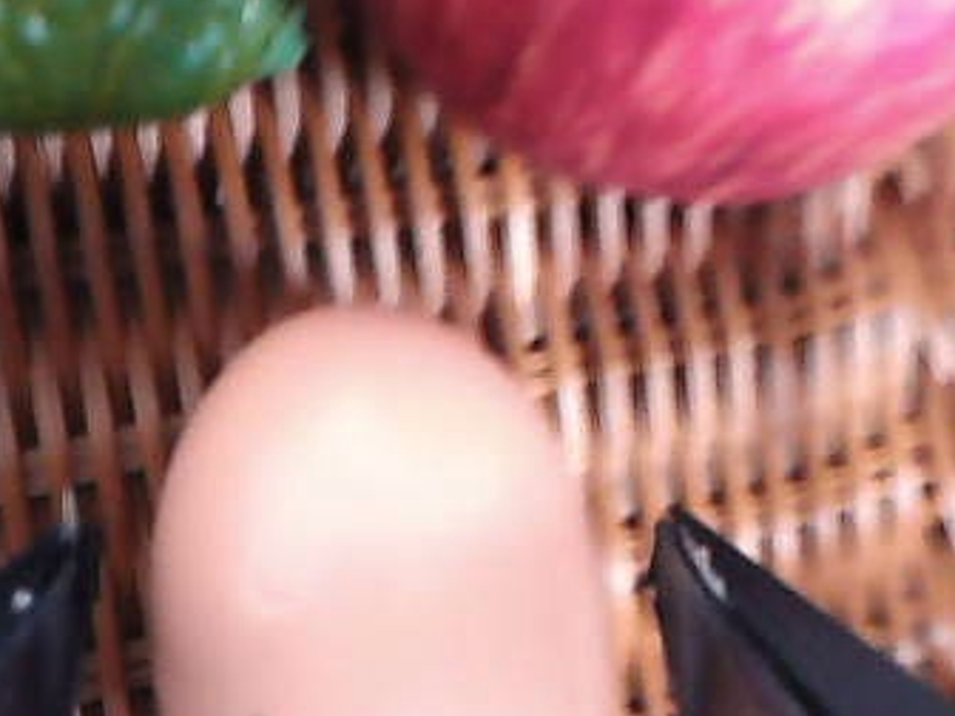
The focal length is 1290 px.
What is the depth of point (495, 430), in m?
0.116
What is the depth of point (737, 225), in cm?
15.3
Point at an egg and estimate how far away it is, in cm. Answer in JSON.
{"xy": [382, 632], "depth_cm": 10.8}
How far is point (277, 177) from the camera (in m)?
0.146
